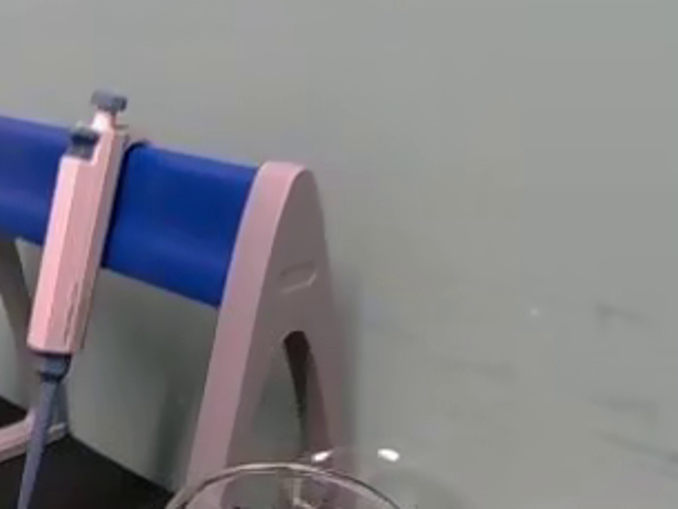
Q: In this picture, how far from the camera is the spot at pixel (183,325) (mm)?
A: Approx. 591 mm
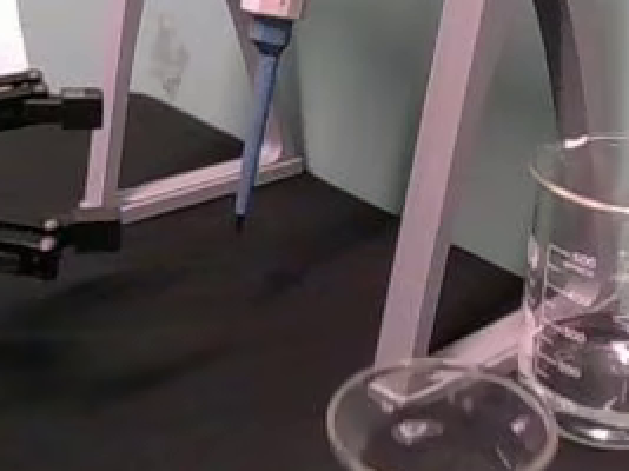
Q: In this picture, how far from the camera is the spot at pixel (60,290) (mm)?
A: Approx. 541 mm
